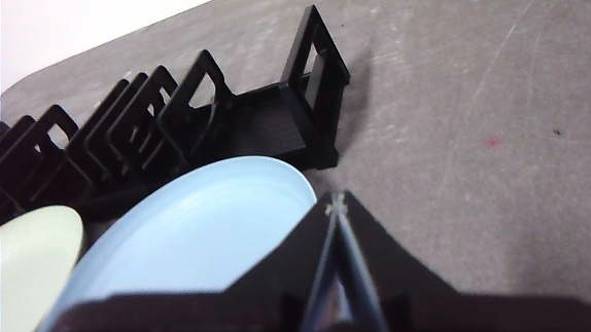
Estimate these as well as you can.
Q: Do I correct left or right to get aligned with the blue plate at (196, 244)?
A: Left
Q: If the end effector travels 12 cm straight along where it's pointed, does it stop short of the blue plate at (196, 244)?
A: Yes
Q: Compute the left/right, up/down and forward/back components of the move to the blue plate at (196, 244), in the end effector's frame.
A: 9.9 cm to the left, 13.2 cm down, 15.8 cm forward
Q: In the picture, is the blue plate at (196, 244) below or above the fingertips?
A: Below
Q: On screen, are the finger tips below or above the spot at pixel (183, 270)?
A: Above
